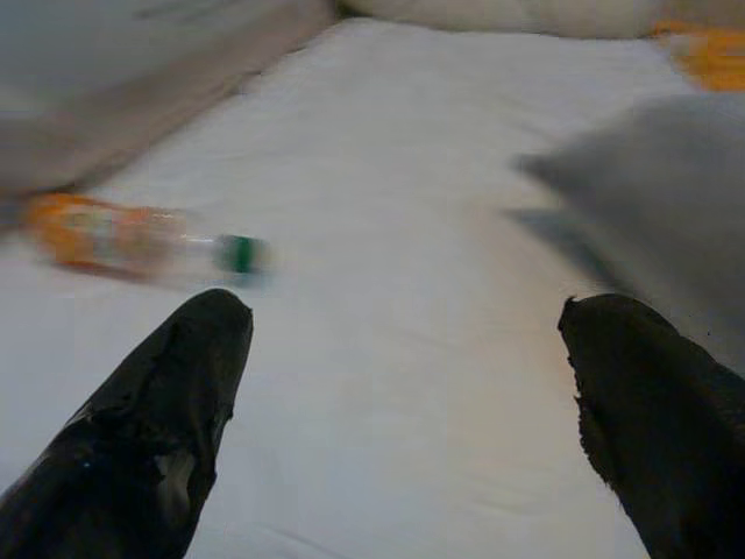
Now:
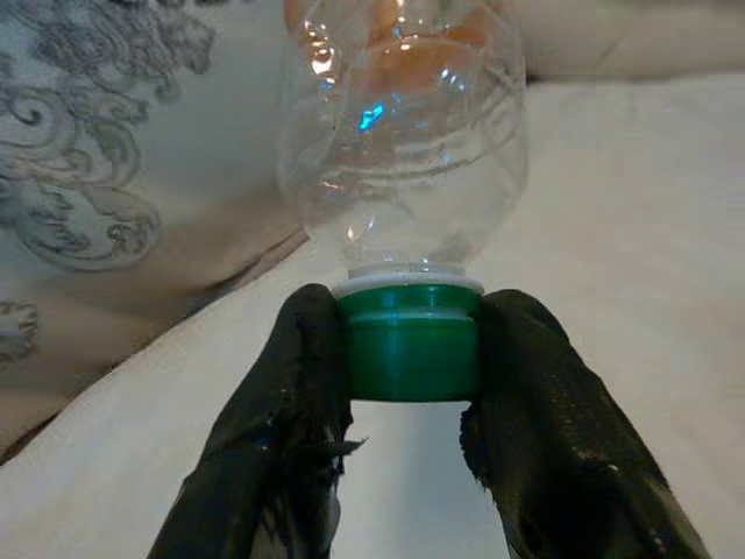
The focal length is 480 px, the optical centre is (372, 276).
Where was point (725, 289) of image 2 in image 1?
[485, 187]
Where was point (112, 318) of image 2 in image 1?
out of view
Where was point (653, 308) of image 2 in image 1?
[441, 200]
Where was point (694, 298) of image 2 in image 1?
[466, 193]
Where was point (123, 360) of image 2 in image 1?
out of view
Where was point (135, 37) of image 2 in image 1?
out of view
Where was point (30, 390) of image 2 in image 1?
out of view
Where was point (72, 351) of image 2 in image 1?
out of view
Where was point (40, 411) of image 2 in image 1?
out of view
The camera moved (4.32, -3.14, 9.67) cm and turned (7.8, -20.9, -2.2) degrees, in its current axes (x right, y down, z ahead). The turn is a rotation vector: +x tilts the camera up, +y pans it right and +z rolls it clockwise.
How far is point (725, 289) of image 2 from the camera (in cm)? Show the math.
Match in image 1: (485, 187)
Lens distortion: small
Corrected for the turn = (485, 187) rotated by (-7.8, 20.9, 2.2) degrees = (697, 253)
Parallax in y = 253 - 289 = -36 px
Pixels from centre = 253 - 276 = -23 px
Depth = (focal length × move down - pixels from centre × move ahead) / parallax = (480 × (-3.14) - (-23) × 9.67) / (-36) = (-1507.2 - (-222.41)) / (-36) = -1284.79 / (-36) = 35.7 cm
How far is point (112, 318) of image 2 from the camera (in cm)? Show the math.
Match in image 1: out of view, so can't triangulate
Depth by eye ≈ 42.2 cm
